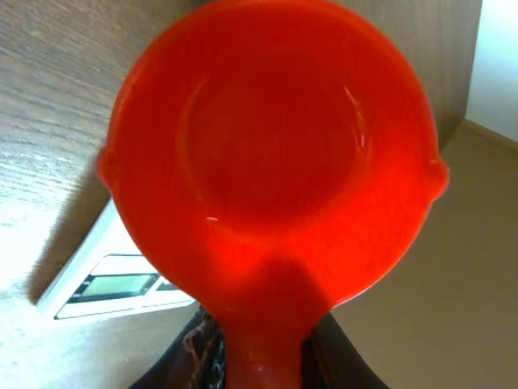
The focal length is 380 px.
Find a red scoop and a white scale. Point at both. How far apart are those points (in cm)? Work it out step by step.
Red scoop: pixel (272, 167), depth ≈ 9.2 cm
White scale: pixel (109, 284), depth ≈ 23.8 cm
Gap in the image plane ≈ 12.4 cm
Depth gap = 23.8 - 9.2 = 14.6 cm
Distance = √(gap in the image plane² + depth gap²) = √(12.4² + 14.6²) = 19.2 cm
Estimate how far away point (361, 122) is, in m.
0.087
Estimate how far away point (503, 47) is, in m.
0.607
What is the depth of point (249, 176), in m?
0.092
